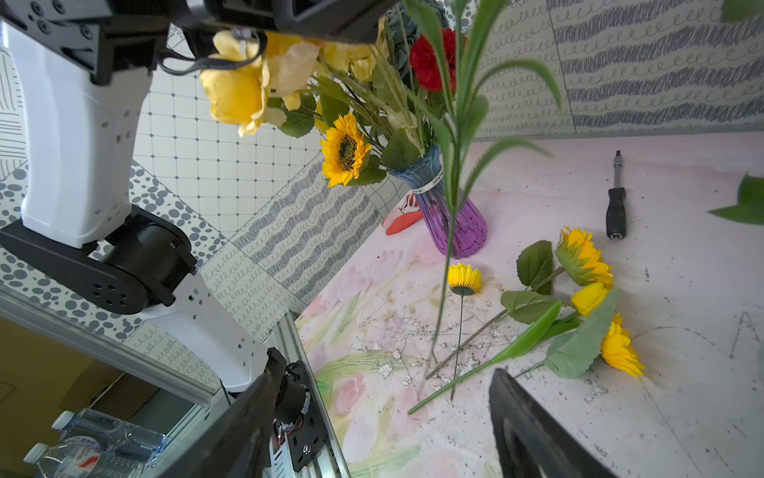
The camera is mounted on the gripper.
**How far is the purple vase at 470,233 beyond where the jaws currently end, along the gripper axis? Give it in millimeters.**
379

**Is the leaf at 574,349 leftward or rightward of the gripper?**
right

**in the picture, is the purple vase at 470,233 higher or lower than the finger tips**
Higher.

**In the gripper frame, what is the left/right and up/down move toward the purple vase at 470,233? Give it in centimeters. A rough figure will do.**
right by 17 / down by 13

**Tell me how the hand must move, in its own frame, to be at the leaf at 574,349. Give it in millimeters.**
right by 216 / down by 152 / forward by 151

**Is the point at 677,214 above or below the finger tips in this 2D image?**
Above.

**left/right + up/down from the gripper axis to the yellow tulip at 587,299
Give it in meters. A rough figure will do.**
right by 0.25 / down by 0.12

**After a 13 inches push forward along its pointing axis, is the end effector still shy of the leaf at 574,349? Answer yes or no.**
No.

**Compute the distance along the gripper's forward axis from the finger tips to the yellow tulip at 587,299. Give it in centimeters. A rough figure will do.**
20

